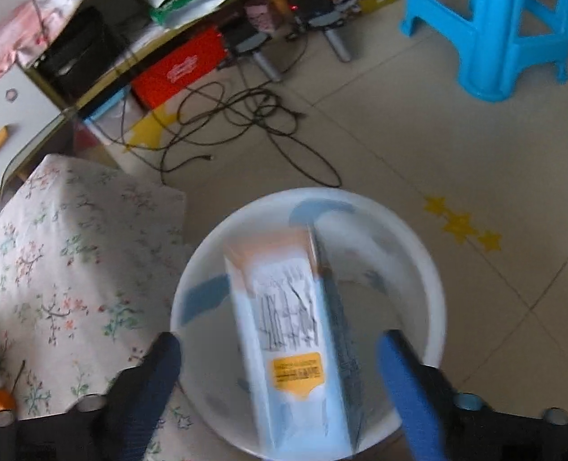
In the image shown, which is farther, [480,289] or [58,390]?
[480,289]

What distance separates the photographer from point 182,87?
2.507ft

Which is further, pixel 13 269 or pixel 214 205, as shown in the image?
pixel 214 205

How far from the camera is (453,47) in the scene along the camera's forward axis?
639mm

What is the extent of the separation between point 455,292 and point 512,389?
0.643ft

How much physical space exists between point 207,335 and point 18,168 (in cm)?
71.6

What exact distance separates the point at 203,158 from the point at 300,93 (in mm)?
267

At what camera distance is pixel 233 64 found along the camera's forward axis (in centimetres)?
74.2

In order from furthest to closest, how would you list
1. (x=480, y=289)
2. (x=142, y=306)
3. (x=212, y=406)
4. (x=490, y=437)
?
(x=480, y=289), (x=142, y=306), (x=212, y=406), (x=490, y=437)

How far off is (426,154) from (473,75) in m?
0.25

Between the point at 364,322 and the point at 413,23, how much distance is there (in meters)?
0.79

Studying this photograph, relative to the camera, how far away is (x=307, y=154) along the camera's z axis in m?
0.59

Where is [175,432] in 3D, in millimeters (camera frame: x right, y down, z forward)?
(-77, 143, 176)

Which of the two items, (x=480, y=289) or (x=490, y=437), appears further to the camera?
(x=480, y=289)

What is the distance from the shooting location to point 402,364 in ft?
0.28

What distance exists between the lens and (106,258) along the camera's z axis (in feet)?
0.85

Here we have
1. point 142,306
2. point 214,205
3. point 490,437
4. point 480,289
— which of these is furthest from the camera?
point 214,205

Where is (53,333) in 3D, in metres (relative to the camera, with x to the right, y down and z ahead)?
(-0.219, 0.095, 0.220)

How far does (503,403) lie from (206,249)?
0.49 m

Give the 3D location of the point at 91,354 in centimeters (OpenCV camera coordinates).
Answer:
(-16.1, 10.2, 20.7)

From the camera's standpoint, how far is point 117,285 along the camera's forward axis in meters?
0.24

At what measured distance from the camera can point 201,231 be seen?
580mm

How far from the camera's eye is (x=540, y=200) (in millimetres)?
442
